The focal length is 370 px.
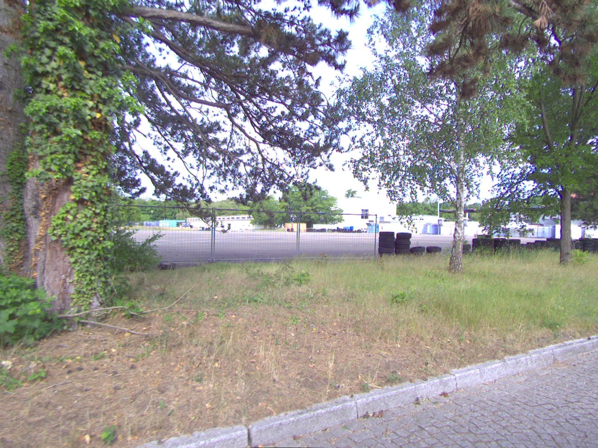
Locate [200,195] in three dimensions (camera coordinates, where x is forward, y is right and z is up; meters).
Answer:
(11.30, -3.07, 0.85)

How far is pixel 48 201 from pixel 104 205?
52 cm

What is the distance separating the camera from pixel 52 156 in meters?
3.54

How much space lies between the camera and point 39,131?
144 inches

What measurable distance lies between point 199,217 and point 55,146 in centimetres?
747

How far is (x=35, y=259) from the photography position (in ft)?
12.2

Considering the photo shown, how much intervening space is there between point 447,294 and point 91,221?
519 centimetres

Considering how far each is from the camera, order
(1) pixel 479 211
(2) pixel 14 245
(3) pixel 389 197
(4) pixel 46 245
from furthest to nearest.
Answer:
(1) pixel 479 211 > (3) pixel 389 197 > (2) pixel 14 245 > (4) pixel 46 245

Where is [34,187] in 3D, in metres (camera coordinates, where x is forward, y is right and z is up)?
(3.71, -2.73, 0.36)

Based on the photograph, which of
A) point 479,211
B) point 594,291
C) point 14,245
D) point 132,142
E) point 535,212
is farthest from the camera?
point 479,211

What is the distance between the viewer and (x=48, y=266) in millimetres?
3685

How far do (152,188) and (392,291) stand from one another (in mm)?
7725

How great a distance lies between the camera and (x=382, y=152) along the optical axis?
34.7 feet

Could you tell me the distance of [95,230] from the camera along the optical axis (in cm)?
391

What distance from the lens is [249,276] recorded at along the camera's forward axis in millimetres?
7933

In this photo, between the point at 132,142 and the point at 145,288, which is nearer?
the point at 145,288

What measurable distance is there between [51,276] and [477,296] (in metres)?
5.95

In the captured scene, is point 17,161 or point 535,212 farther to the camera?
point 535,212

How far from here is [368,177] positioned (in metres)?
12.1

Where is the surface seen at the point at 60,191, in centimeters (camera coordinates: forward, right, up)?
(372, -246, 32)

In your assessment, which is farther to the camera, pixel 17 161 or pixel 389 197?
pixel 389 197

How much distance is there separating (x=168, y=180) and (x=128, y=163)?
187 cm

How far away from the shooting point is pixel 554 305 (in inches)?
243
